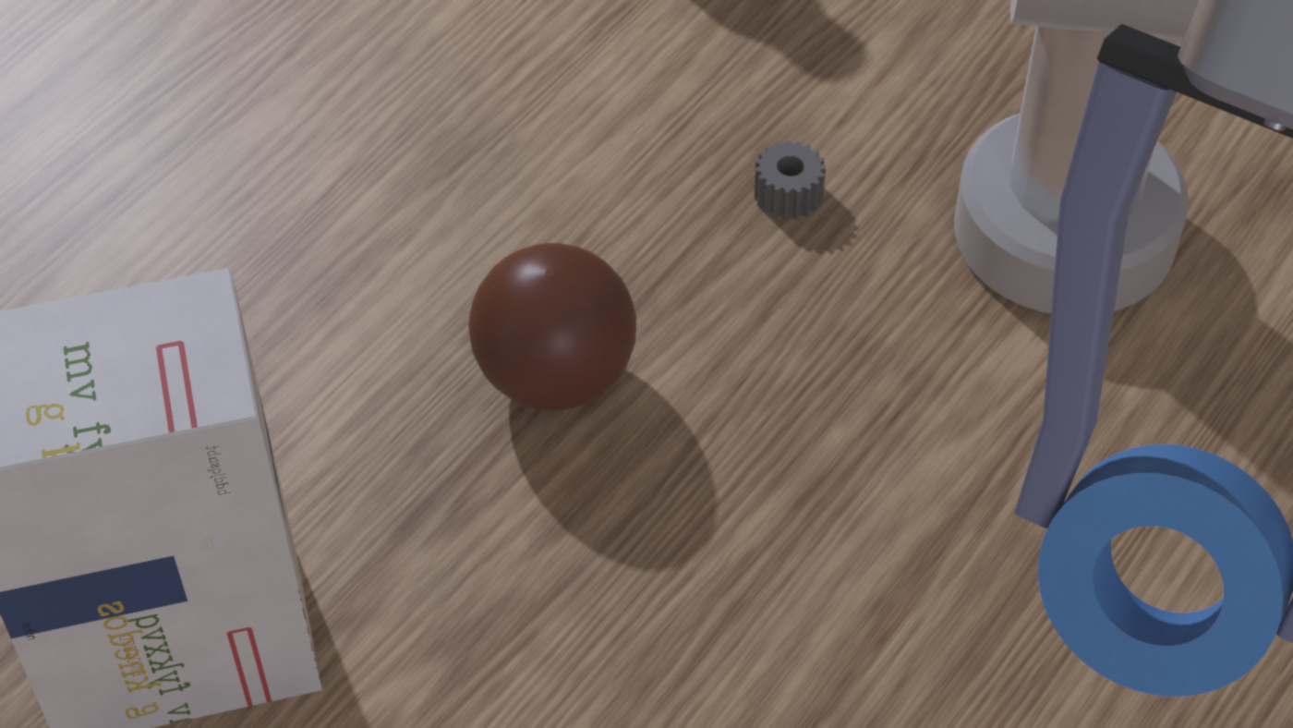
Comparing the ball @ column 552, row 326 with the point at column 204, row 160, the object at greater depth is the point at column 204, row 160.
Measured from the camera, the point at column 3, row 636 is 0.845 m away.
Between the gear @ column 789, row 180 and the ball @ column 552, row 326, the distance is 0.154 m.
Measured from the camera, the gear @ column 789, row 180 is 0.962 m away.
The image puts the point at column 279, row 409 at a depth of 0.910 m.
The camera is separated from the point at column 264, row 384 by 0.918 m.
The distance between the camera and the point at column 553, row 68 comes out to 1.030 m.
